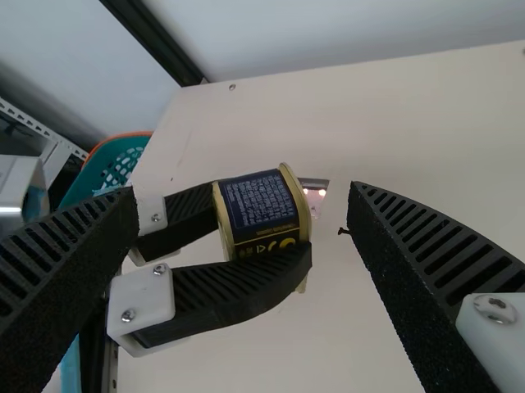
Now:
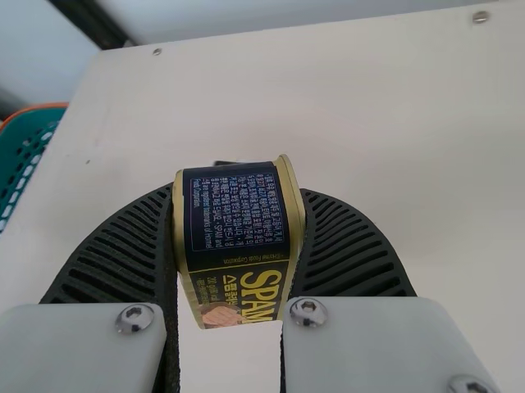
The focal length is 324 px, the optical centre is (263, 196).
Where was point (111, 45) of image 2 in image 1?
[190, 82]
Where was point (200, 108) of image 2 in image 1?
[271, 133]
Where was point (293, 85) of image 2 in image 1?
[356, 111]
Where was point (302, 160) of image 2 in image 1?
[367, 175]
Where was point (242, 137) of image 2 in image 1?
[311, 156]
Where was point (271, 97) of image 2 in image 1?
[337, 122]
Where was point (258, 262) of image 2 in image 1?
moved
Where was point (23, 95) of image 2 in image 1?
[103, 128]
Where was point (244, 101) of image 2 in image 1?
[311, 126]
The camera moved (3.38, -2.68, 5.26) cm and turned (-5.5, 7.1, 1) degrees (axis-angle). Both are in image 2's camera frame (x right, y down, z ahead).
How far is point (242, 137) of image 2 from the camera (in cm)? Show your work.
Same point in image 1: (311, 156)
Lens distortion: small
Without the rotation = (311, 156) rotated by (5.5, -7.1, -1) degrees = (270, 124)
Shift in x = 270 - 242 = 28 px
Pixels from centre = 270 - 263 = 7 px
Depth = (focal length × move right - pixels from centre × move ahead) / shift = (324 × 3.38 - 7 × 5.26) / 28 = (1095.12 - 36.82) / 28 = 1058.3 / 28 = 37.8 cm
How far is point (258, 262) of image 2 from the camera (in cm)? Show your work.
Same point in image 1: it moved, so can't triangulate
Depth ≈ 10.9 cm
